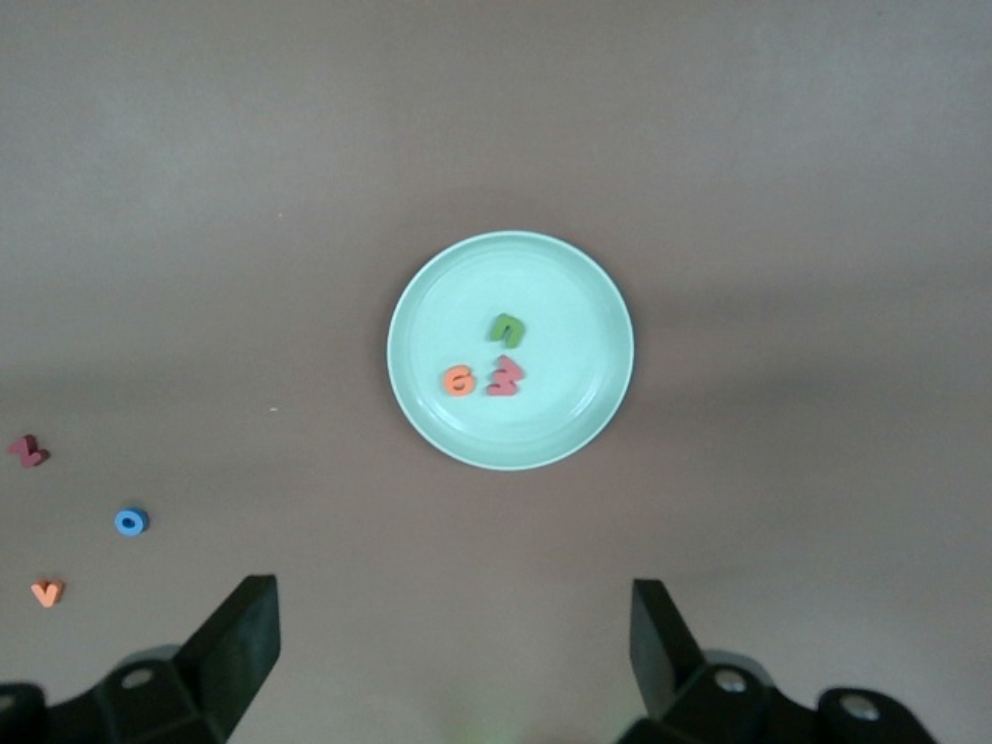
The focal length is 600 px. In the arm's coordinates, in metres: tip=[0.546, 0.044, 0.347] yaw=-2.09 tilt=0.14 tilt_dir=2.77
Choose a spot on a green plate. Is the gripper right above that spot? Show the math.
Green plate: at (428, 318)
Going straight down, the gripper lands at: (473, 340)
Gap right in the picture: about -0.036 m
Gap up in the picture: about 0.020 m
Picture right, in the arm's axes = (cos(yaw), sin(yaw)) = (cos(-2.09), sin(-2.09)) = (-0.496, -0.868)
Picture up, in the arm's axes = (-sin(yaw), cos(yaw)) = (0.868, -0.496)
Move = gap right * picture right + gap up * picture up = -0.036 * (-0.496, -0.868) + 0.020 * (0.868, -0.496) = (0.035, 0.021) m
New position = tip + move = (0.546, 0.044) + (0.035, 0.021) = (0.581, 0.065) m
Length of the move = sqrt(0.035^2 + 0.021^2) = 0.041 m
Lined up (within 0.02 m)? 0.041 >= 0.02, so no
